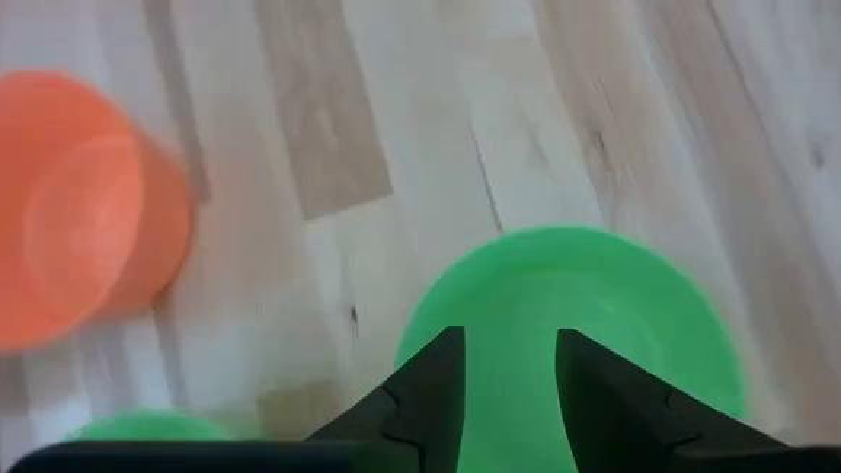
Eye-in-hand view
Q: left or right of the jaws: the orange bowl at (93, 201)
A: Left
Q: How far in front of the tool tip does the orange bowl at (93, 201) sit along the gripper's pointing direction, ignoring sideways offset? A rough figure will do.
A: Around 6 in
